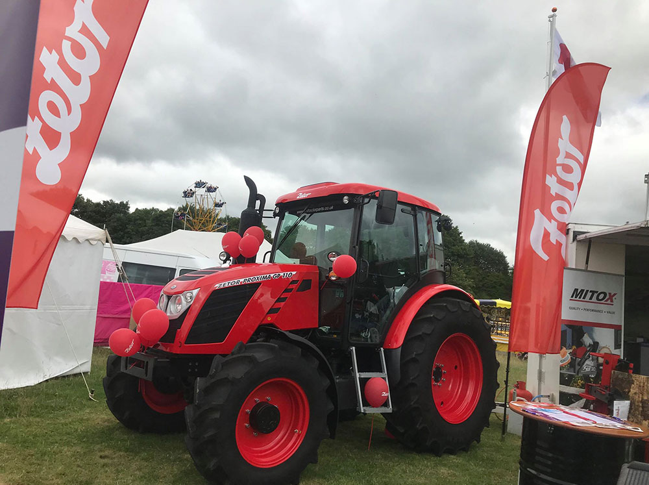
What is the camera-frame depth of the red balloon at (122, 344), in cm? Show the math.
Edge pixels: (108, 342), (140, 342)
Actual span across the view ~ 24.2 cm
Span in pixels = 140 - 108 = 32 px
Focal length ~ 490 px
Depth = focal length * actual span / span in pixels = 490 * 24.2 / 32 = 370.6 cm
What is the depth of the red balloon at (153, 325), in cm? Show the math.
Edge pixels: (164, 312), (140, 338)
Actual span across the view ~ 26.4 cm
Span in pixels = sqrt((164 - 140)**2 + (338 - 312)**2) = 35 px
Depth = focal length * actual span / span in pixels = 490 * 26.4 / 35 = 369.6 cm
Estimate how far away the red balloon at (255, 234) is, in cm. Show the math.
Edge pixels: (246, 229), (264, 239)
Actual span across the view ~ 18.9 cm
Span in pixels = sqrt((264 - 246)**2 + (239 - 229)**2) = 21 px
Depth = focal length * actual span / span in pixels = 490 * 18.9 / 21 = 441.0 cm
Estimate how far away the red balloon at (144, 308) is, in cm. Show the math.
Edge pixels: (132, 318), (154, 301)
Actual span across the view ~ 22.6 cm
Span in pixels = sqrt((154 - 132)**2 + (318 - 301)**2) = 28 px
Depth = focal length * actual span / span in pixels = 490 * 22.6 / 28 = 395.5 cm
